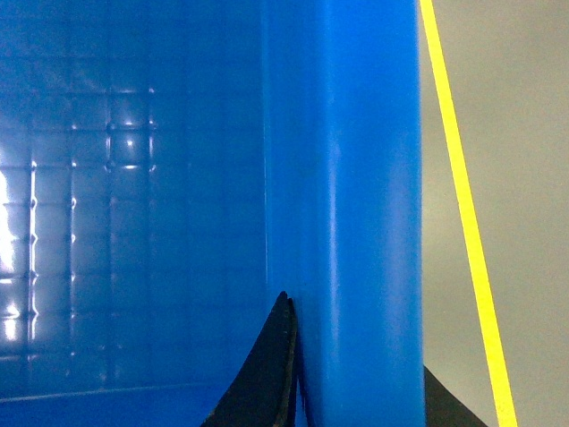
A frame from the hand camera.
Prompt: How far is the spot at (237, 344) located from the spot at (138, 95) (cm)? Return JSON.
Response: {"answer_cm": 16.1}

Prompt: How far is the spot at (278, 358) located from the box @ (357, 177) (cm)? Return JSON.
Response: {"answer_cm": 3.8}

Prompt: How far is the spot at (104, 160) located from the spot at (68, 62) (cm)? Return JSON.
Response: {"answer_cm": 6.3}

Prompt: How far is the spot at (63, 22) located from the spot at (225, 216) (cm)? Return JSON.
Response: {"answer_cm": 15.0}

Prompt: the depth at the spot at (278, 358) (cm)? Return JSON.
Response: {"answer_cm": 7.0}

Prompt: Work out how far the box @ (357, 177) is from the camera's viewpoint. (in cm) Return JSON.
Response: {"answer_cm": 6.1}

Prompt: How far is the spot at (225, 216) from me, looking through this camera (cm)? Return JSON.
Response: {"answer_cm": 21.6}

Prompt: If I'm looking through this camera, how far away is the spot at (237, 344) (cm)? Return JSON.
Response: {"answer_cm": 21.3}

